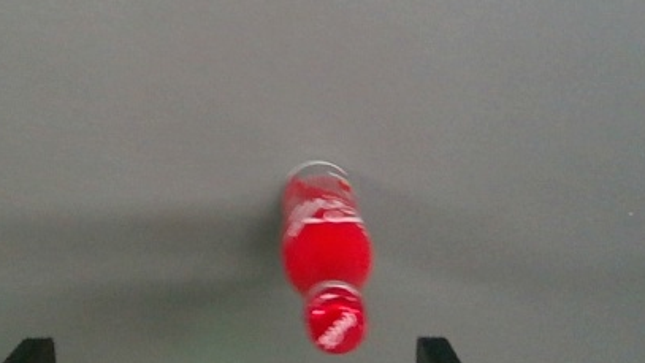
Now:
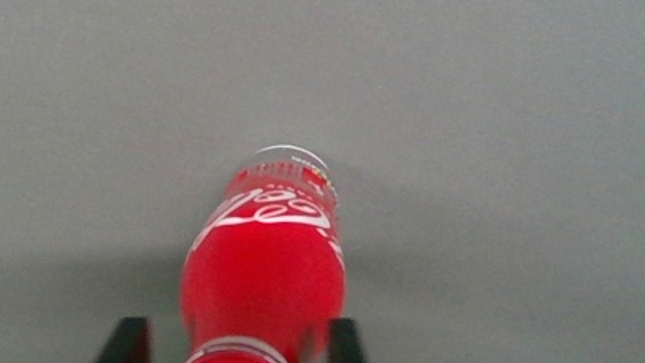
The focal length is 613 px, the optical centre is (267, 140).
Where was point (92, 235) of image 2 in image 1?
[183, 222]
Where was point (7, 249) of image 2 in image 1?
[122, 231]
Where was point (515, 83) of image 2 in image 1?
[467, 129]
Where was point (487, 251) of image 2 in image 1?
[444, 234]
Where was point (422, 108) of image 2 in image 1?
[406, 143]
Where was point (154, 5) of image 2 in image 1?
[233, 72]
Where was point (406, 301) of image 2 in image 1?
[391, 266]
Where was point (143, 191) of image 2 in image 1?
[219, 193]
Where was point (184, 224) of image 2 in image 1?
[246, 215]
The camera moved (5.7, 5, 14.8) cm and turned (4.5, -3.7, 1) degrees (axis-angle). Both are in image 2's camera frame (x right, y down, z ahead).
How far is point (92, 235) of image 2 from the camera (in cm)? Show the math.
Match in image 1: (183, 222)
Lens distortion: small
Without the rotation = (183, 222) rotated by (-4.5, 3.7, -1) degrees = (224, 272)
Disparity in x = 224 - 92 = 132 px
Pixels from centre = 224 - 267 = -43 px
Depth = (focal length · move right - pixels from centre · move ahead) / disparity = (613 · 5.7 - (-43) · 14.8) / 132 = (3494.1 - (-636.4)) / 132 = 4130.5 / 132 = 31.3 cm
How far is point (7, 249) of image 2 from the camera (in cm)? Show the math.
Match in image 1: (122, 231)
Lens distortion: small
Without the rotation = (122, 231) rotated by (-4.5, 3.7, -1) degrees = (163, 282)
Disparity in x = 163 - 7 = 156 px
Pixels from centre = 163 - 267 = -104 px
Depth = (focal length · move right - pixels from centre · move ahead) / disparity = (613 · 5.7 - (-104) · 14.8) / 156 = (3494.1 - (-1539.2)) / 156 = 5033.3 / 156 = 32.3 cm
